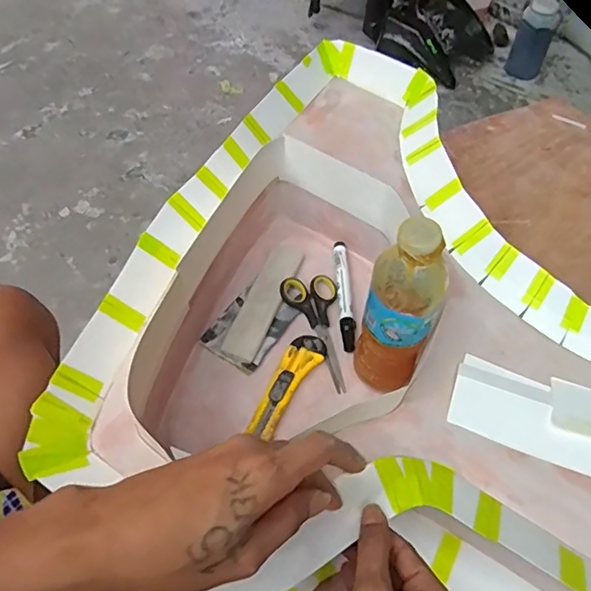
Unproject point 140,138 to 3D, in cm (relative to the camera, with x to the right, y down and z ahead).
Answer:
(-35.3, -35.9, 121.1)

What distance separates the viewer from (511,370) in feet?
1.52

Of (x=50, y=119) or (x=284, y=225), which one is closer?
(x=284, y=225)

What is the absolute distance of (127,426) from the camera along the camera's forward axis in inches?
16.98

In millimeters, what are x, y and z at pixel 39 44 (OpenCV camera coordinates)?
(-667, -656, 1390)

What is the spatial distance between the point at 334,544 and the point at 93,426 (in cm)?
20.4

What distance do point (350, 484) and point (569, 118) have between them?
80.8 centimetres

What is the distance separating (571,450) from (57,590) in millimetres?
370

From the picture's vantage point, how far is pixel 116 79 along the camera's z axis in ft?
4.31

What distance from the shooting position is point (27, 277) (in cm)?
97.6

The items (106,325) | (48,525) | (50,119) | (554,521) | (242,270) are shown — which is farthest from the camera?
(50,119)

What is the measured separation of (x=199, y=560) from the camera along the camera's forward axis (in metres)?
0.27

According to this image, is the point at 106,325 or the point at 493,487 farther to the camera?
the point at 106,325

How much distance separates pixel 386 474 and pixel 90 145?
3.402ft

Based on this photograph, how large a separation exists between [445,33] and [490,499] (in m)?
1.24

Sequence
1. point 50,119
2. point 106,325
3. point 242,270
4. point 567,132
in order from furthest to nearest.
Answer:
point 50,119
point 567,132
point 242,270
point 106,325

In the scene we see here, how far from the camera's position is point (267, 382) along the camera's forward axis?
537 millimetres

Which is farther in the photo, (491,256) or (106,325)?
(491,256)

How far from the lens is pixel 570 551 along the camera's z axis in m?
0.38

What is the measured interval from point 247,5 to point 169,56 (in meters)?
0.34

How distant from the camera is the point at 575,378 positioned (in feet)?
1.51

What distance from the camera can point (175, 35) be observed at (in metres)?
1.44

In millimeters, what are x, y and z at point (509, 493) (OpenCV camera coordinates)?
(166, 152, 407)
